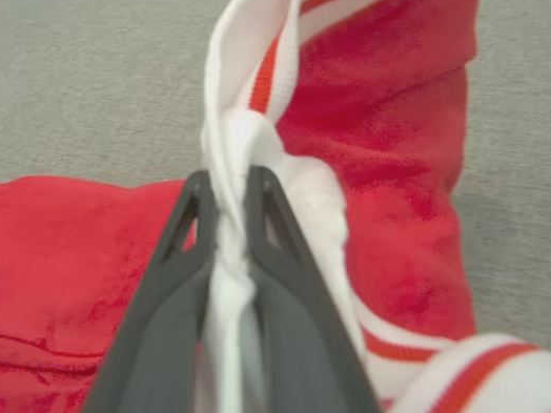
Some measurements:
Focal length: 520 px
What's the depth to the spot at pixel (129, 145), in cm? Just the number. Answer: 24.3
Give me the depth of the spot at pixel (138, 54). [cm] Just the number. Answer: 29.8
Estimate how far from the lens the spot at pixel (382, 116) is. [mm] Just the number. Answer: 152
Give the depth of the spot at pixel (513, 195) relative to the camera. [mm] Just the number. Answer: 191
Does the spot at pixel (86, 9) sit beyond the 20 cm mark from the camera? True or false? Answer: True
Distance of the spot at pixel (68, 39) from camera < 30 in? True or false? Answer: True
